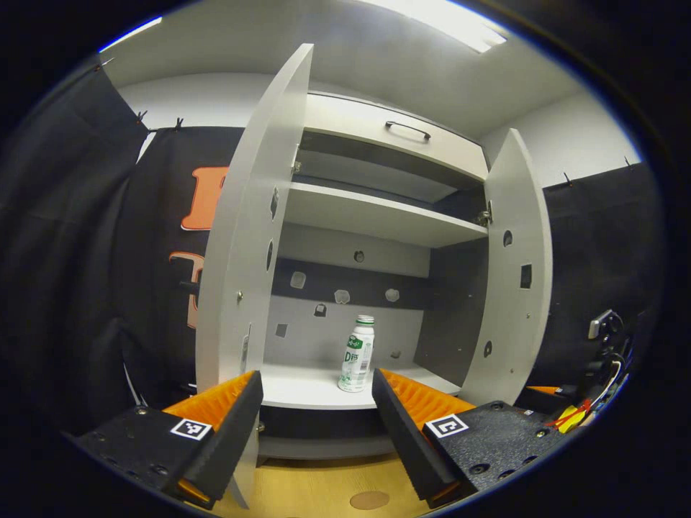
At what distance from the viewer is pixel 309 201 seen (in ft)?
1.45

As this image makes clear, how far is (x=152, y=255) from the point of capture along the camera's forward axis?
65.1 centimetres

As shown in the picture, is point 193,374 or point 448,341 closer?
point 448,341

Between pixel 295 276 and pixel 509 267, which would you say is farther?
pixel 295 276

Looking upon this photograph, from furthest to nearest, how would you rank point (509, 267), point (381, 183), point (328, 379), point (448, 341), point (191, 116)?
point (191, 116) → point (381, 183) → point (448, 341) → point (328, 379) → point (509, 267)

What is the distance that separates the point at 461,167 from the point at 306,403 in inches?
26.20

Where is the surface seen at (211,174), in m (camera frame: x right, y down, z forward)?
(-0.508, -0.382, 0.731)

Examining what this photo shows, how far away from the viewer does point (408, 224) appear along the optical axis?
1.697ft

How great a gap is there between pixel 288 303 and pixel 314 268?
0.441ft

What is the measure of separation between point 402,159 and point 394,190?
7.93 inches

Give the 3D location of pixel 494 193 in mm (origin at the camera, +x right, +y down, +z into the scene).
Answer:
(362, -175, 449)

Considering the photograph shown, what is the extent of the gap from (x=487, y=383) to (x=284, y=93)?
2.014ft

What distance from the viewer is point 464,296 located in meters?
0.54

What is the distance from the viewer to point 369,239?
27.16 inches

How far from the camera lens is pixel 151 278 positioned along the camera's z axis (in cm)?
64.4

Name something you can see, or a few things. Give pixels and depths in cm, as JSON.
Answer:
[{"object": "small white bottle", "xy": [357, 354], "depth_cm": 43.1}, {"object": "open white cabinet", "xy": [384, 216], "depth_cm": 48.5}, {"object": "dark handle", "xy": [407, 129], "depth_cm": 44.4}]

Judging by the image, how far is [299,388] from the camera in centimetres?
41.0

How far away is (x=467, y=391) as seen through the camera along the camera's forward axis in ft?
1.29
